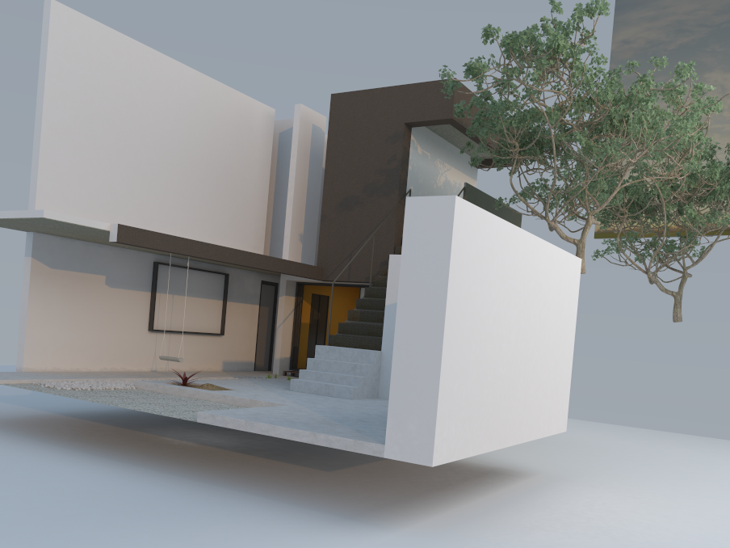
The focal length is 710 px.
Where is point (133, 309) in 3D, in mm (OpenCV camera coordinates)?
(-4177, 647, 12797)

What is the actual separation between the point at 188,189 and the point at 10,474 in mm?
7759

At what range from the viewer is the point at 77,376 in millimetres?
10979

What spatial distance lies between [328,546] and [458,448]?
1.61 meters

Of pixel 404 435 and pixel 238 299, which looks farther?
pixel 238 299

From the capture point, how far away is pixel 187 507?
252 inches

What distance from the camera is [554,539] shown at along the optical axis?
6405 mm

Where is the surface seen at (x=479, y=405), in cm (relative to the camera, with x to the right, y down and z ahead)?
(112, 129, 693)

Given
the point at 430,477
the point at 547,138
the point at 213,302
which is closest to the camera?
the point at 430,477

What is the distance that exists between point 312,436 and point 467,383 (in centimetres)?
157

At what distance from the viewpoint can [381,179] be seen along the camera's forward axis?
14.0m

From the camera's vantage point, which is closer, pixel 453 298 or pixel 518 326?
pixel 453 298

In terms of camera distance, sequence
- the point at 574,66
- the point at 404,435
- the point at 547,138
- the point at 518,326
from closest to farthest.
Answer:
the point at 404,435
the point at 518,326
the point at 574,66
the point at 547,138

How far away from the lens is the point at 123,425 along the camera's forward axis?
35.5ft

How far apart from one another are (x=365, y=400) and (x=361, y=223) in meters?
4.63

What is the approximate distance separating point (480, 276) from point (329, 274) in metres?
7.73

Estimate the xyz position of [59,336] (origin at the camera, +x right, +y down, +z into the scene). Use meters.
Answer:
(-4.98, 1.02, 11.49)

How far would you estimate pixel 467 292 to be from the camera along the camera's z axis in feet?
21.5

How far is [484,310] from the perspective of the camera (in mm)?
6926

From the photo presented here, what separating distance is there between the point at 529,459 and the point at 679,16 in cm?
1786

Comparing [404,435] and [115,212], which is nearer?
[404,435]

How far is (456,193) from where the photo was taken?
52.4 ft

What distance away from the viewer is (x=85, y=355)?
39.1 feet
